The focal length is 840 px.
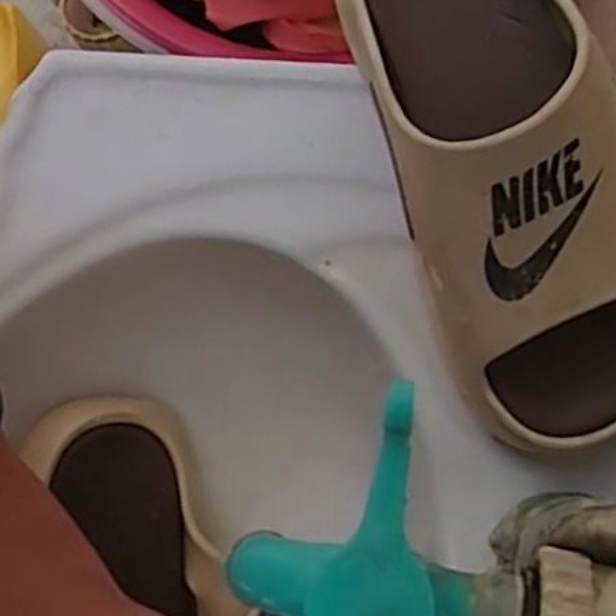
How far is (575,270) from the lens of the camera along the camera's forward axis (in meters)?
0.339

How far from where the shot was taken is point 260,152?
0.429 metres

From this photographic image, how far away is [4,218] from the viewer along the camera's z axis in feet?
1.479

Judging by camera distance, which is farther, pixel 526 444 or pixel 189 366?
pixel 189 366

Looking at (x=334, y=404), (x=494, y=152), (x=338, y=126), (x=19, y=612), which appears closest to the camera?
(x=494, y=152)

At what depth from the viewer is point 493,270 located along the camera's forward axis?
0.340m

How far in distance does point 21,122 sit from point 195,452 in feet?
0.706

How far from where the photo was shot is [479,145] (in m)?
0.319

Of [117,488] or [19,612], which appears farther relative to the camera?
[117,488]

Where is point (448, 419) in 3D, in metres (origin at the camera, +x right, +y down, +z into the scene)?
(0.069, 0.055, 0.412)

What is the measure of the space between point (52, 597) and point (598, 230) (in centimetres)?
28.3

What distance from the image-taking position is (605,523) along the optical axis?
21.6 centimetres

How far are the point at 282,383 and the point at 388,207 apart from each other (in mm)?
124

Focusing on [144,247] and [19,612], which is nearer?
[19,612]

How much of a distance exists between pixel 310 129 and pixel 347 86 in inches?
1.17

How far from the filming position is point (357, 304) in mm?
423

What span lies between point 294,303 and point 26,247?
14.6cm

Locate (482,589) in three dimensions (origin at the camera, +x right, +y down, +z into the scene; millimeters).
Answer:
(45, 73, 218)

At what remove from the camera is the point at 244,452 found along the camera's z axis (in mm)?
503

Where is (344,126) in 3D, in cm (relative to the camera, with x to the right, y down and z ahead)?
(1.9, -9.3, 42.3)

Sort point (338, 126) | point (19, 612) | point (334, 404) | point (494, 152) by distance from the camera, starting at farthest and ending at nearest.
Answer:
point (334, 404)
point (338, 126)
point (19, 612)
point (494, 152)

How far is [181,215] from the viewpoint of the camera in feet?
1.423

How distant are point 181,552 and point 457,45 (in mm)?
315
